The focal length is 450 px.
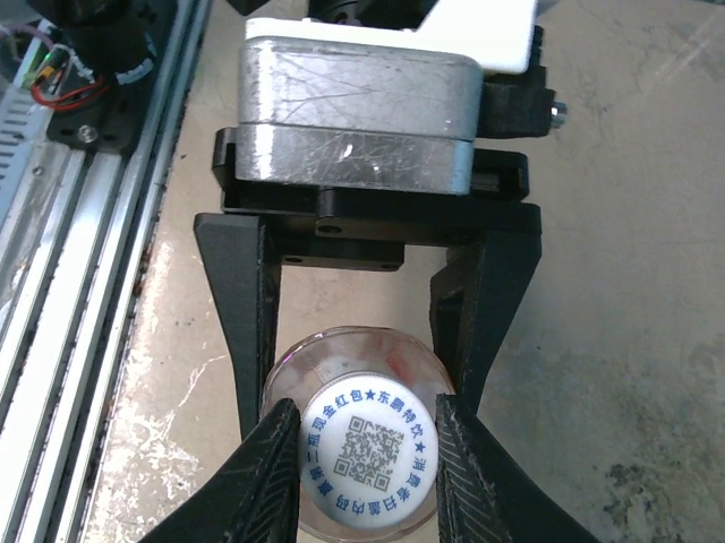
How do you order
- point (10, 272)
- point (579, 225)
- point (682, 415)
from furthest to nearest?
1. point (579, 225)
2. point (682, 415)
3. point (10, 272)

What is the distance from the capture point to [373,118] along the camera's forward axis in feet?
0.235

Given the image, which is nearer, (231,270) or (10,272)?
(231,270)

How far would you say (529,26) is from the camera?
0.262ft

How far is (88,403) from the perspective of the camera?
312 millimetres

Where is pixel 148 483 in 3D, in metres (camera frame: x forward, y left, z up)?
(0.298, 0.145, -0.146)

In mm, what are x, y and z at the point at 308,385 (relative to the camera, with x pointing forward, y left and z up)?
(122, 15, -32)

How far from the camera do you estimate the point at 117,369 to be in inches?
12.64

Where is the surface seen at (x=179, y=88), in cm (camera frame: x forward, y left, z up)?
(42.1, 17.5, 17.2)

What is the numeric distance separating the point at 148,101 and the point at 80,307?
7.80 inches

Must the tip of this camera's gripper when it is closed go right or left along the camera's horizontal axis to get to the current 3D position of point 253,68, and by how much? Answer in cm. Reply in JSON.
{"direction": "left", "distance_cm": 1.9}

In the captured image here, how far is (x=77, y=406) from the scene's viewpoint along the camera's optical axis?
1.016 ft

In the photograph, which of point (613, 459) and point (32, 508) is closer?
point (32, 508)

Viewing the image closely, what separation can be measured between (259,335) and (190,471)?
22.8 centimetres

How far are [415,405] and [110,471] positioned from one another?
296 mm

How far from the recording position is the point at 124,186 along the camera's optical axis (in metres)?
0.375

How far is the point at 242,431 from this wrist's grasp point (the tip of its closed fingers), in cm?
5.8

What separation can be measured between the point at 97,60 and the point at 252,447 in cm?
42.4

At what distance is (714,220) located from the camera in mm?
455

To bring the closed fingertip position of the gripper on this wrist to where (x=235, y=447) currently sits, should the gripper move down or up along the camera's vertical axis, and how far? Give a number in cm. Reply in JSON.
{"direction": "down", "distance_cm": 9.4}

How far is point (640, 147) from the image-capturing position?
47.7 centimetres

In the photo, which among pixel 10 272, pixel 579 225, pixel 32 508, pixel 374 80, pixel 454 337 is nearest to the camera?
pixel 374 80

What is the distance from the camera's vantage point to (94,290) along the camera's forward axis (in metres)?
0.338

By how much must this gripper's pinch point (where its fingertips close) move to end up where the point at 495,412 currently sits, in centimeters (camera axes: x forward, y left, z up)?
(25.5, -10.4, -8.1)

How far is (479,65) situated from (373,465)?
80 mm

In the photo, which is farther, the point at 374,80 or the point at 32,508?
the point at 32,508
